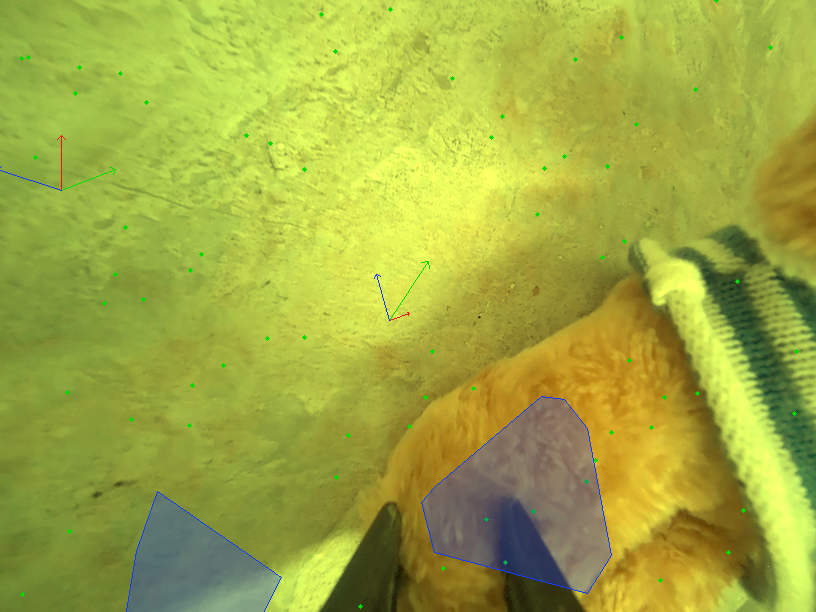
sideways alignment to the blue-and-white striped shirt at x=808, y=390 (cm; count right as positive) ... +8.3
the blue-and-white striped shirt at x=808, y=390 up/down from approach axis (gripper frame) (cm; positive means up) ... +3.8
